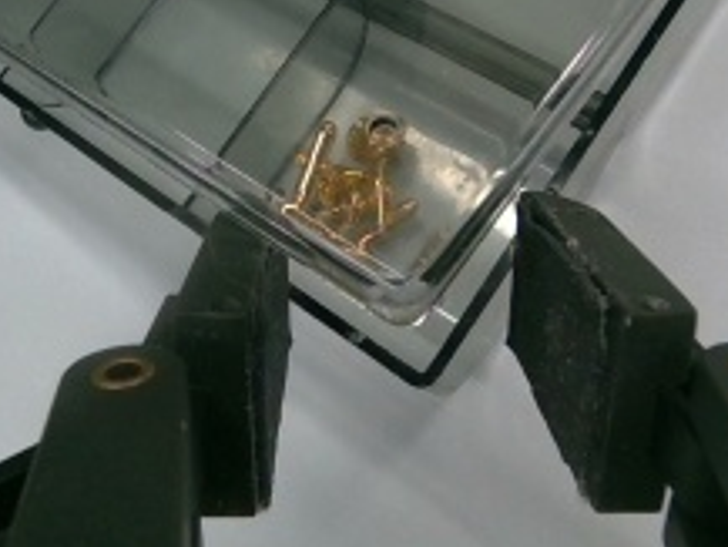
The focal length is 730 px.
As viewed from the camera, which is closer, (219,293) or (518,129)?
(219,293)

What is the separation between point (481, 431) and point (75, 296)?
0.099 meters

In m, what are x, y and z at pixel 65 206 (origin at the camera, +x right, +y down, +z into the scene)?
(-0.074, -0.017, 0.179)

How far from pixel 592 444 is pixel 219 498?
1.56 inches

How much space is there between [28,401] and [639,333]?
0.145 metres

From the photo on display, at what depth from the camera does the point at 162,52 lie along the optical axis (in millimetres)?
180

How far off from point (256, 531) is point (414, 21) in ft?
0.380

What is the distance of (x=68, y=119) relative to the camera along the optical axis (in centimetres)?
12.9

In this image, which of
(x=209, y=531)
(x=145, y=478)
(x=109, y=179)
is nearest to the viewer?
(x=145, y=478)

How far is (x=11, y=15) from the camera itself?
19.5cm

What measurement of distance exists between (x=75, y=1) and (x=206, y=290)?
14.9cm

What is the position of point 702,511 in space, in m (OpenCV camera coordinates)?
(0.031, 0.022, 0.068)

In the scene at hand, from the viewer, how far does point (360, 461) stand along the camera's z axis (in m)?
0.149

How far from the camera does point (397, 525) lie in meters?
0.145

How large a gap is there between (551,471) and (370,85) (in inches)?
3.57

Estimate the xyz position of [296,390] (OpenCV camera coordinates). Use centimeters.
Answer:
(-1.4, 2.4, 15.5)

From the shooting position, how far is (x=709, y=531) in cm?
6.8

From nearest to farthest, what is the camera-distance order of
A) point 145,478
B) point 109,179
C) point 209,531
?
point 145,478 → point 209,531 → point 109,179

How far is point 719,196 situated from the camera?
0.479 feet

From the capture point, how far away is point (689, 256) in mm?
144

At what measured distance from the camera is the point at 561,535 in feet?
0.452

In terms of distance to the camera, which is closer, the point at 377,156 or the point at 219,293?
the point at 219,293

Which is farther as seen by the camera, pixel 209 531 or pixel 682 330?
pixel 209 531
